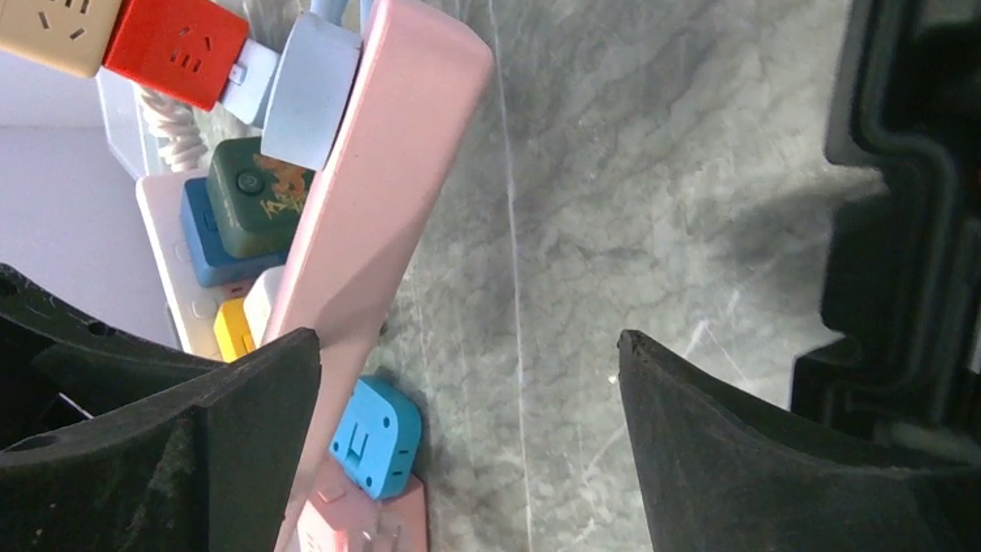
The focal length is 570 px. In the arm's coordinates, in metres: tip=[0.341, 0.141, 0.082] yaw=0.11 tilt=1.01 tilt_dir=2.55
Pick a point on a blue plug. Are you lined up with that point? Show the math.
Blue plug: at (376, 439)
Going straight down, the gripper lands at: (632, 285)
Offset right in the picture ≈ -0.142 m
Offset up in the picture ≈ -0.120 m
Picture right, in the arm's axes = (cos(yaw), sin(yaw)) = (cos(0.11), sin(0.11)) = (0.994, 0.110)
Picture up, in the arm's axes = (-sin(yaw), cos(yaw)) = (-0.110, 0.994)
Move = offset right × picture right + offset up × picture up = -0.142 × (0.994, 0.110) + (-0.120) × (-0.110, 0.994) = (-0.128, -0.135) m
Goal = tip + move = (0.341, 0.141) + (-0.128, -0.135) = (0.213, 0.006) m
Length of the move = √((-0.128)² + (-0.135)²) = 0.186 m
Lined up (within 0.02 m)? 0.186 ≥ 0.02, so no
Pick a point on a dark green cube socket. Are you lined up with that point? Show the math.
Dark green cube socket: at (257, 185)
Going straight down, the gripper lands at: (632, 285)
Offset right in the picture ≈ -0.212 m
Offset up in the picture ≈ 0.014 m
Picture right, in the arm's axes = (cos(yaw), sin(yaw)) = (cos(0.11), sin(0.11)) = (0.994, 0.110)
Picture up, in the arm's axes = (-sin(yaw), cos(yaw)) = (-0.110, 0.994)
Move = offset right × picture right + offset up × picture up = -0.212 × (0.994, 0.110) + 0.014 × (-0.110, 0.994) = (-0.212, -0.009) m
Goal = tip + move = (0.341, 0.141) + (-0.212, -0.009) = (0.129, 0.132) m
Length of the move = √((-0.212)² + (-0.009)²) = 0.212 m
Lined up (within 0.02 m)? 0.212 ≥ 0.02, so no
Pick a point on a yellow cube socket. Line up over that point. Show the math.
Yellow cube socket: at (34, 5)
Going straight down, the gripper lands at: (632, 285)
Offset right in the picture ≈ -0.254 m
Offset up in the picture ≈ 0.105 m
Picture right, in the arm's axes = (cos(yaw), sin(yaw)) = (cos(0.11), sin(0.11)) = (0.994, 0.110)
Picture up, in the arm's axes = (-sin(yaw), cos(yaw)) = (-0.110, 0.994)
Move = offset right × picture right + offset up × picture up = -0.254 × (0.994, 0.110) + 0.105 × (-0.110, 0.994) = (-0.264, 0.076) m
Goal = tip + move = (0.341, 0.141) + (-0.264, 0.076) = (0.077, 0.217) m
Length of the move = √((-0.264)² + 0.076²) = 0.275 m
Lined up to begin with (within 0.02 m)? 0.275 ≥ 0.02, so no
